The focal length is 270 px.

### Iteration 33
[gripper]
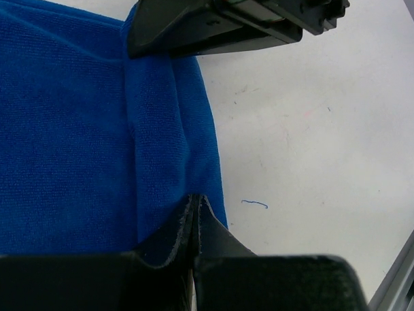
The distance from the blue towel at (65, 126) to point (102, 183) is 3.4cm.
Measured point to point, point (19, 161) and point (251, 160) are 14.3cm apart.
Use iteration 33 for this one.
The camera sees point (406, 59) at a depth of 36.4cm.
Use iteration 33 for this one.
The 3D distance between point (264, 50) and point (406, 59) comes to 26.9cm.

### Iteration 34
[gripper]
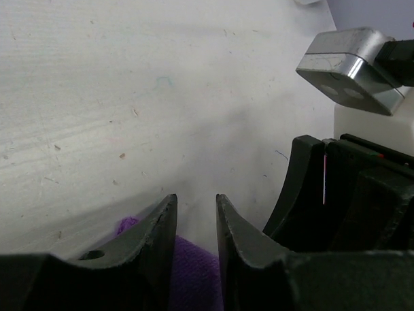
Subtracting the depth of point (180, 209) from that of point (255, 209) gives 5.4cm.
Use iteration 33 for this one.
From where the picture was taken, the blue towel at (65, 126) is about 13.3cm away.
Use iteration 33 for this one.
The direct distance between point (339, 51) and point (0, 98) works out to 30.7cm.
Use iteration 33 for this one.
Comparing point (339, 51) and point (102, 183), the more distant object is point (339, 51).
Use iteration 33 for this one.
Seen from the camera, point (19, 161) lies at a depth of 12.1cm.
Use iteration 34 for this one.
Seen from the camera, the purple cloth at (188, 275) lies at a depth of 12.6cm.
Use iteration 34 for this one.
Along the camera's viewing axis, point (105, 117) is 14.6cm out.
